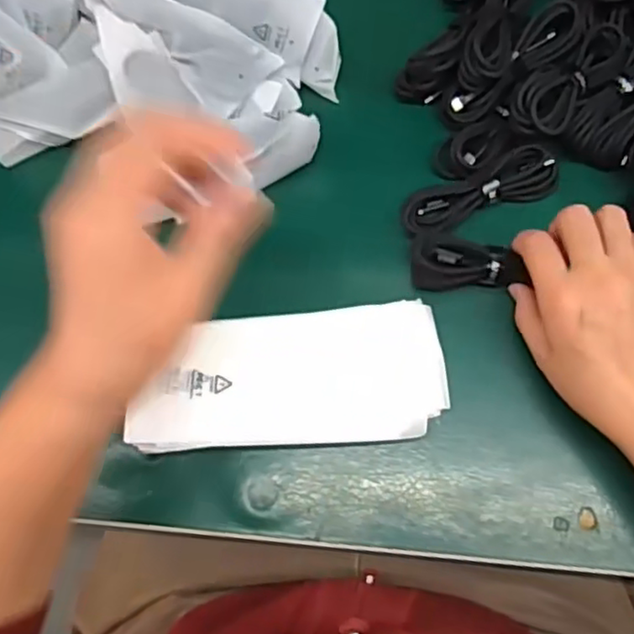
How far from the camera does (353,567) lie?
437 millimetres

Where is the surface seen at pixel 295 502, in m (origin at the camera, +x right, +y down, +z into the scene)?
(-0.012, 0.112, 0.399)

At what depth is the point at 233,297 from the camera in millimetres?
488

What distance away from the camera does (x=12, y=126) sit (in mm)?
465

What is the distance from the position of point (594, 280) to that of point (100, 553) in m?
0.412

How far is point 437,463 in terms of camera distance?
15.68 inches

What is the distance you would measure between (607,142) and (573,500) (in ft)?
0.774

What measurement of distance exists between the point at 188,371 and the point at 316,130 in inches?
7.15

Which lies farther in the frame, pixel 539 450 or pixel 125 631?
pixel 125 631

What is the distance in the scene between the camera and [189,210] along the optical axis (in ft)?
0.904

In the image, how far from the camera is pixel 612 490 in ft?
1.258

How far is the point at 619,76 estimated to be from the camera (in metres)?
0.430

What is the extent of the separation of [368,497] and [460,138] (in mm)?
244

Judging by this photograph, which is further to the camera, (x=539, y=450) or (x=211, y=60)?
(x=211, y=60)

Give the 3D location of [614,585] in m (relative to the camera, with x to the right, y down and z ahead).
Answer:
(0.228, 0.205, 0.483)

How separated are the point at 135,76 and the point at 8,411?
0.248m

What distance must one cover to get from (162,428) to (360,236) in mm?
210

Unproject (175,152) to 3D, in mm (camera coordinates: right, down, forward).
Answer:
(-57, -68, 273)

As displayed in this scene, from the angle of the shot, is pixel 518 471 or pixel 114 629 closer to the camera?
pixel 518 471

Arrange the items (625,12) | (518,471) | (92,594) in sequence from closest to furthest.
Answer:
(518,471) < (625,12) < (92,594)

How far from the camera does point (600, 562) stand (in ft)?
1.214

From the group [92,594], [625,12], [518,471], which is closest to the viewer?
[518,471]

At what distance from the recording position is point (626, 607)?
1.561ft
